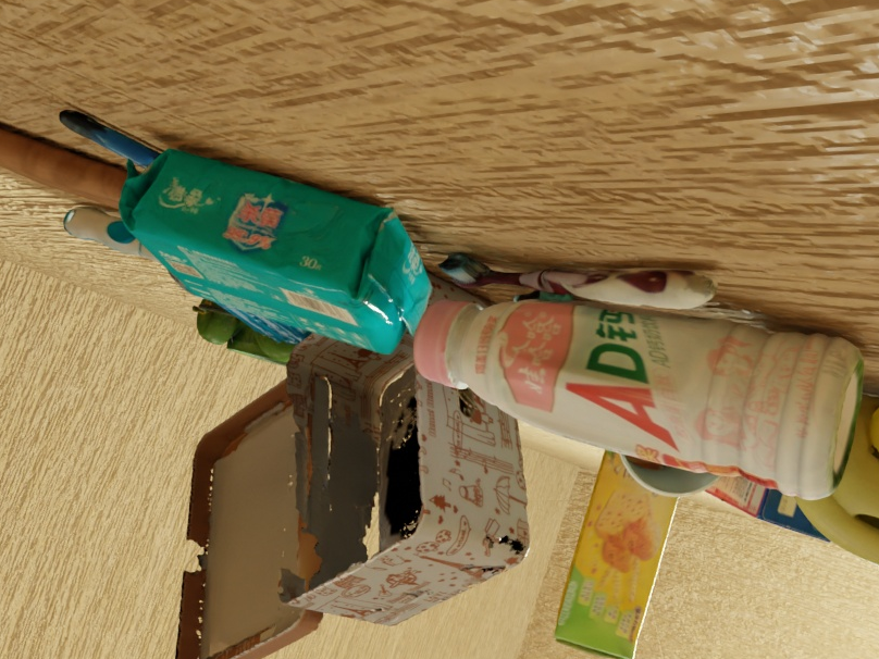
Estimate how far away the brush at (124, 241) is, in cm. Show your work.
Edge pixels: (67, 211), (307, 336)
True size across the view ≈ 19.4 cm
Size in the image = √((307 - 67)² + (336 - 211)²) = 271 px
Focal length ≈ 1000 px
Depth = focal length · true size / size in the image = 1000 · 19.4 / 271 = 71.6 cm
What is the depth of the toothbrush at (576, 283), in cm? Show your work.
Edge pixels: (442, 273), (715, 294)
True size across the view ≈ 12.0 cm
Size in the image = √((715 - 442)² + (294 - 273)²) = 274 px
Depth = focal length · true size / size in the image = 1000 · 12.0 / 274 = 43.8 cm
